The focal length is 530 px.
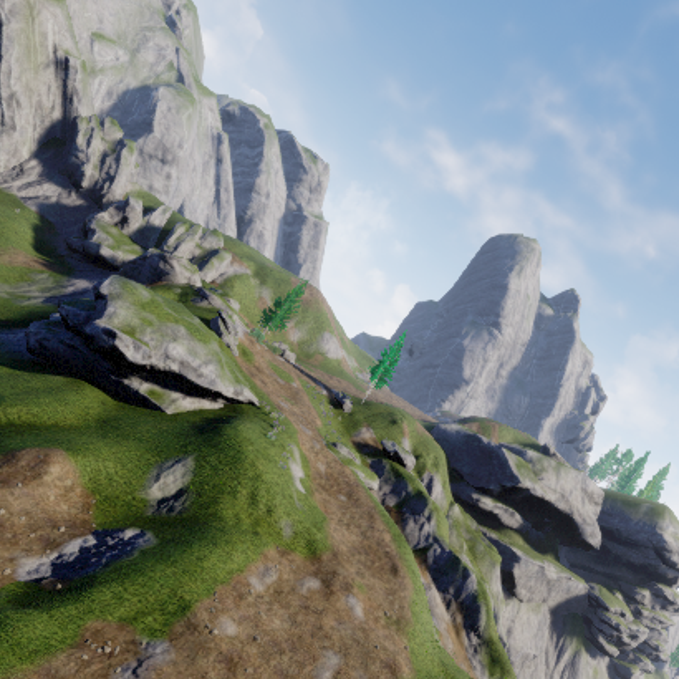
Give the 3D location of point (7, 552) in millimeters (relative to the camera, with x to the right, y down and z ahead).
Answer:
(-13578, 8910, 22443)

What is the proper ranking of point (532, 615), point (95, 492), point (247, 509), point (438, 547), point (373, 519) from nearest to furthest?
point (95, 492)
point (247, 509)
point (373, 519)
point (438, 547)
point (532, 615)

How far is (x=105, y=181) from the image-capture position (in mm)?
78591

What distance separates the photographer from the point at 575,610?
67.6 meters

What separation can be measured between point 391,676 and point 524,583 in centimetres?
4739

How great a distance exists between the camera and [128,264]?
208 feet

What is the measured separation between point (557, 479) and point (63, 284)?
6344 centimetres

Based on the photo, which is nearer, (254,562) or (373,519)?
(254,562)

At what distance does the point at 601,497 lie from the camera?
69724mm

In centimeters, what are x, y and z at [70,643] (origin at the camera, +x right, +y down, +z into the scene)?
(-910, 1044, 1799)

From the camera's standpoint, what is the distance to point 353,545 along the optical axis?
110 ft

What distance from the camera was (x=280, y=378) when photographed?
184ft

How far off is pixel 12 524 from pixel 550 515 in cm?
6336

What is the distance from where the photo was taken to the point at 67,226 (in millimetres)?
74428

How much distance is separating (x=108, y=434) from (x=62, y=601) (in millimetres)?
13648

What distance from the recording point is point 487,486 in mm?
63802

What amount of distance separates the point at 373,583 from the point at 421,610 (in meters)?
4.24

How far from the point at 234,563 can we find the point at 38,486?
1012 cm

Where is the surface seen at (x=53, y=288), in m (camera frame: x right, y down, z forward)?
(-29.41, -4.80, 59.38)

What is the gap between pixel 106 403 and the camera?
1437 inches

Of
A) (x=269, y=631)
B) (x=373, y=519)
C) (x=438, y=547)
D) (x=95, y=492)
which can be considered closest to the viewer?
(x=269, y=631)

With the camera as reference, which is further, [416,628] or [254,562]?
[416,628]

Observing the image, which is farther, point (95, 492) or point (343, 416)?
point (343, 416)
